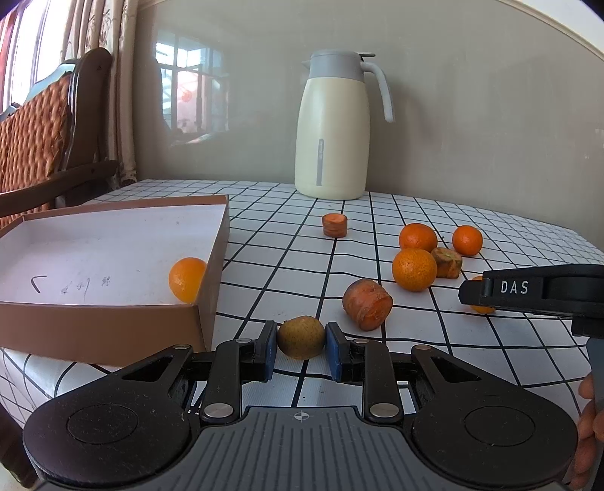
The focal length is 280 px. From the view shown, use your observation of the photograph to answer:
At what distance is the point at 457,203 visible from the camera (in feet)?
1.820

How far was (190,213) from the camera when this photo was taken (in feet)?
0.988

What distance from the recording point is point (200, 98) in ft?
1.862

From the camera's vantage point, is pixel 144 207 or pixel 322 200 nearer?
pixel 144 207

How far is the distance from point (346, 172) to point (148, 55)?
643mm

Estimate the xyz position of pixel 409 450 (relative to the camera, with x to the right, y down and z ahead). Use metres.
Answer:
(0.023, 0.039, 0.046)

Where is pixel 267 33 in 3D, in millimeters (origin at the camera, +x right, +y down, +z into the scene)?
(-76, -509, 476)

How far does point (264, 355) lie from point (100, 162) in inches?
28.47

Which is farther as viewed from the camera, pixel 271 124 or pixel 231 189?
pixel 271 124

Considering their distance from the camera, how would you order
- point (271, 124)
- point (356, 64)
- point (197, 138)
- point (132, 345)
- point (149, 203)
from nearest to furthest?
1. point (132, 345)
2. point (149, 203)
3. point (356, 64)
4. point (271, 124)
5. point (197, 138)

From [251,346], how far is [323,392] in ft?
0.183

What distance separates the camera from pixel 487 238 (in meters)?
0.363

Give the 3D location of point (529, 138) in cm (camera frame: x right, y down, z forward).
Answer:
(52.6, -28.5, 44.7)

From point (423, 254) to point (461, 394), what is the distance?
17.6cm

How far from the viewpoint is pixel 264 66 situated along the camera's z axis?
51.3 centimetres

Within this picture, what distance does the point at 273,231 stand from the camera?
13.44 inches

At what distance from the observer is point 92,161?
55.3cm

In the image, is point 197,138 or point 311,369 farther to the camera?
point 197,138

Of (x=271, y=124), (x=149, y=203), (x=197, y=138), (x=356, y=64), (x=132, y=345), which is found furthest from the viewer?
(x=197, y=138)

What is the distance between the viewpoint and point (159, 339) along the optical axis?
5.05 inches

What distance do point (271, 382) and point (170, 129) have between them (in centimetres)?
70.0

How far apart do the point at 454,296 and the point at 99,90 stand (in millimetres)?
867

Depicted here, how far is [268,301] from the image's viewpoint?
8.35 inches
